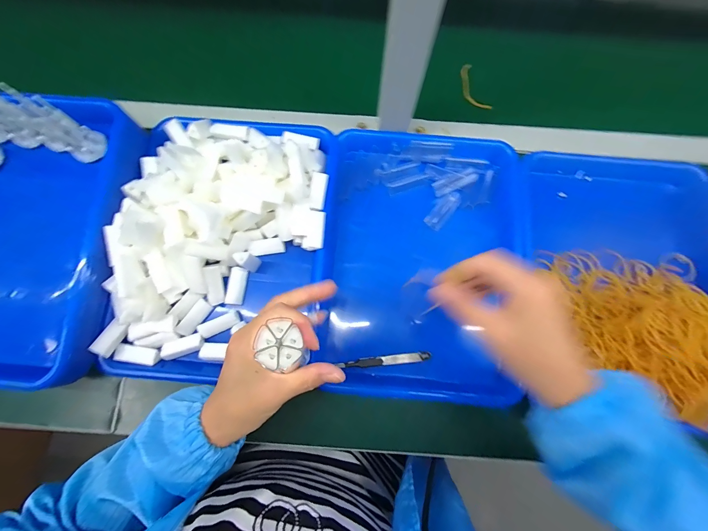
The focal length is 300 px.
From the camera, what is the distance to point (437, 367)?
14.34 inches

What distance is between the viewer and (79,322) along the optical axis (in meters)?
0.330

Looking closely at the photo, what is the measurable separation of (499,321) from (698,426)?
0.305 m

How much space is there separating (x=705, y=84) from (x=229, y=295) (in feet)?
3.925

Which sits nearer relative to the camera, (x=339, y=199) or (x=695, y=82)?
(x=339, y=199)

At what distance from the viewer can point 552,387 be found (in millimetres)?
219

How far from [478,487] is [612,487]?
942 mm

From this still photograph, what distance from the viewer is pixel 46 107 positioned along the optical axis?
12.49 inches

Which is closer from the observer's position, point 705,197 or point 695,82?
point 705,197

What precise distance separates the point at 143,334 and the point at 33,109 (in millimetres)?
263

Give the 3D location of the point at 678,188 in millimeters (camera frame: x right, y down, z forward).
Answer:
(430, -102, 403)

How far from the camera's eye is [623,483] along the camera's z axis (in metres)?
0.204

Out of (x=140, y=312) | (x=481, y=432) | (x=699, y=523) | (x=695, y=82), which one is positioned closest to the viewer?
(x=699, y=523)

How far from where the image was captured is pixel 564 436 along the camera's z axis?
22.0cm

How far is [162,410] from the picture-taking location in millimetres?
274

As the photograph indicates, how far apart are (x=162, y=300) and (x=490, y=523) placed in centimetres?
113.6

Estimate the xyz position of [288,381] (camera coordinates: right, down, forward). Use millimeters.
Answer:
(-54, 96, 250)

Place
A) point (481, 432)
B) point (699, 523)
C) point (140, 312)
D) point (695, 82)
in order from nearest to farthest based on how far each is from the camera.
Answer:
point (699, 523), point (140, 312), point (481, 432), point (695, 82)

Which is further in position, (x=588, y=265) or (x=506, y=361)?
(x=588, y=265)

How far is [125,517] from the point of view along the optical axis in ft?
0.832

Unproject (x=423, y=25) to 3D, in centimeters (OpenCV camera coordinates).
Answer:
(6.3, -21.6, 27.4)

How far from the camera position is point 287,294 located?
289mm

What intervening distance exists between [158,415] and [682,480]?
0.389m
